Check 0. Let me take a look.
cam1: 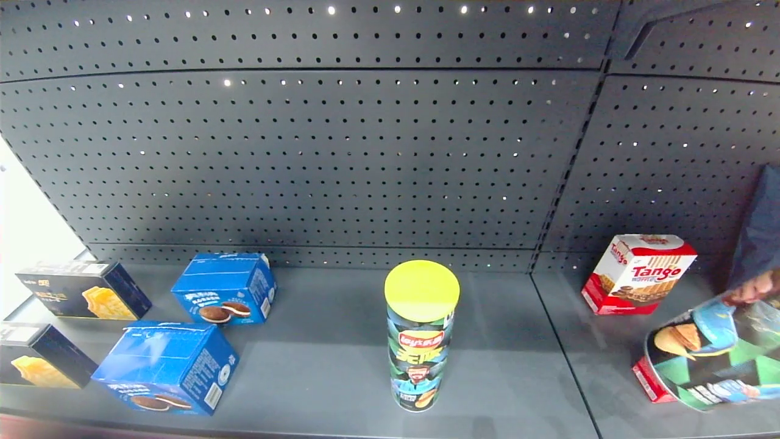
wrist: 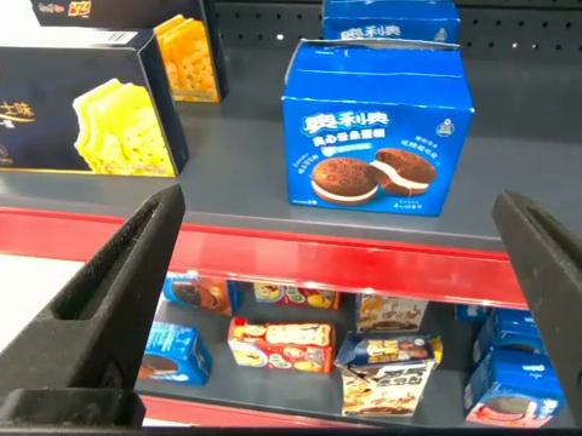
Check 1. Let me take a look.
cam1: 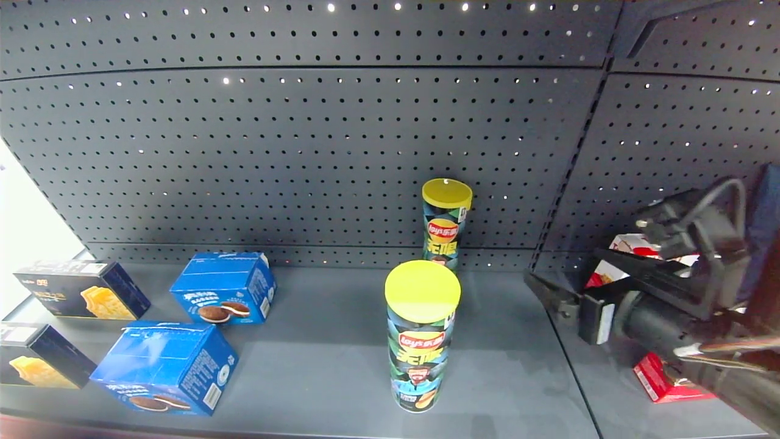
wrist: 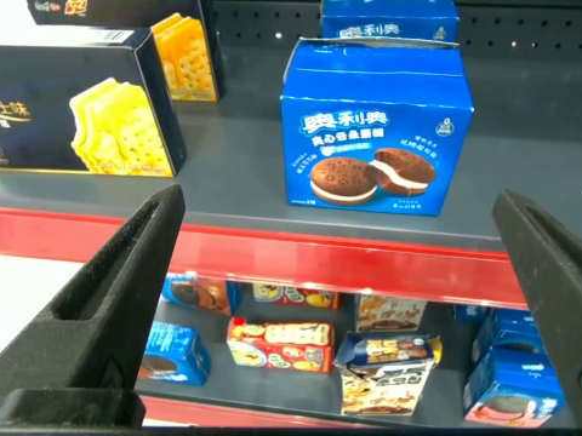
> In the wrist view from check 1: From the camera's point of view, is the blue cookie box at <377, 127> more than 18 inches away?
No
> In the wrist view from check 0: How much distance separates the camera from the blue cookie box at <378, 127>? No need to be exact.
About 9 inches
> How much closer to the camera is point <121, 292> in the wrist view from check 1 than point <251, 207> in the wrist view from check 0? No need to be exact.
7 inches
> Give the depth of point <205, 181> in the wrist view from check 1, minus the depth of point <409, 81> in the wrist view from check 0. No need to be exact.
3 inches
